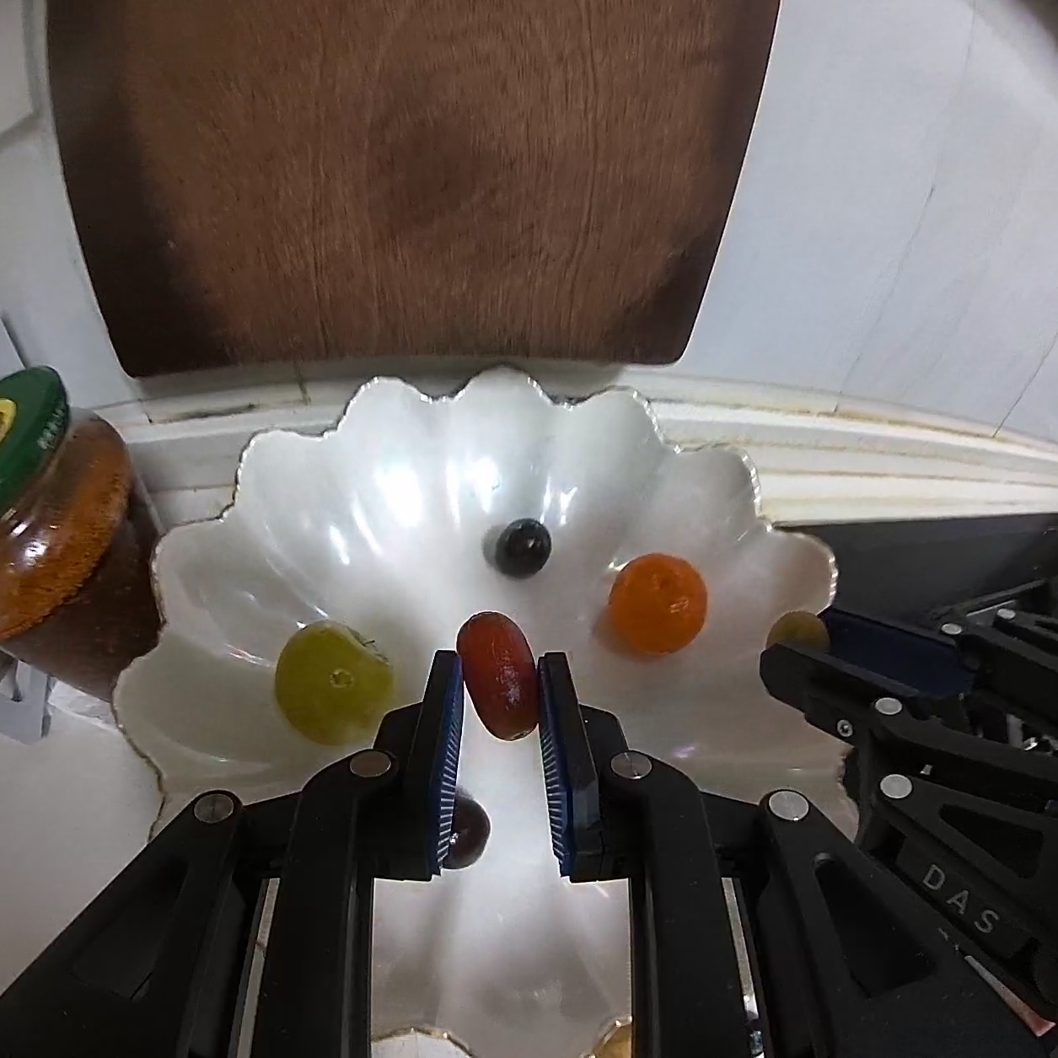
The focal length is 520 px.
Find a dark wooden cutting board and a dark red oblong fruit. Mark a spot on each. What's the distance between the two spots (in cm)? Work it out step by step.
Dark wooden cutting board: at (305, 158), depth ≈ 13.7 cm
Dark red oblong fruit: at (493, 648), depth ≈ 11.7 cm
Difference across the image ≈ 17.1 cm
Depth difference = 13.7 - 11.7 = 2.0 cm
Distance = √(difference across the image² + depth difference²) = √(17.1² + 2.0²) = 17.2 cm
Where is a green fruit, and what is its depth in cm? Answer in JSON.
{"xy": [334, 686], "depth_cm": 17.4}
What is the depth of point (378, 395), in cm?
23.6
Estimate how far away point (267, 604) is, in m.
0.208
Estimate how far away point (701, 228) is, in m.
0.168
